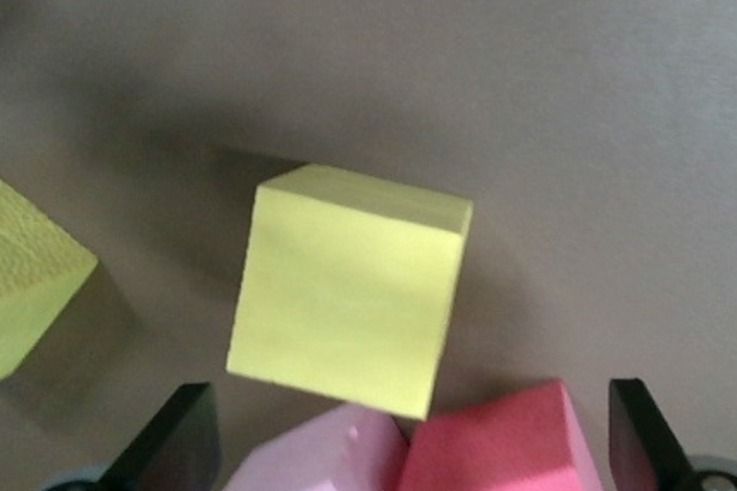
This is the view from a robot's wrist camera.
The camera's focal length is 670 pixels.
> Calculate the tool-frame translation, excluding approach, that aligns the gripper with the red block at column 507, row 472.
Move 2.7 cm right and 4.8 cm down.
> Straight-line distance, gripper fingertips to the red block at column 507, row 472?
That's about 6.8 cm.
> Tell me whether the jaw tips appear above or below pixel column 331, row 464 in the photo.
In the photo, the jaw tips are above pixel column 331, row 464.
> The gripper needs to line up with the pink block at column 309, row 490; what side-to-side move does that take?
3.6 cm left, approximately.
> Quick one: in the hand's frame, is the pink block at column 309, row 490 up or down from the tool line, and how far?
The pink block at column 309, row 490 is 5.2 cm down.
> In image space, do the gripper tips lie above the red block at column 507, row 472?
Yes.
